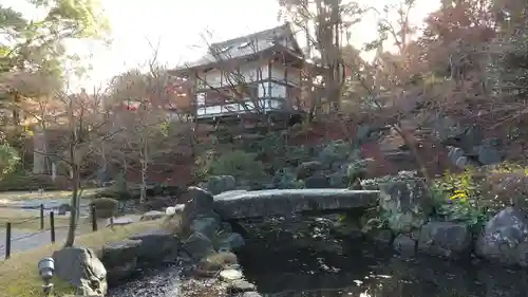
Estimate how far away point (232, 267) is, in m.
7.01
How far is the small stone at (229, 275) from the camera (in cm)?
656.6
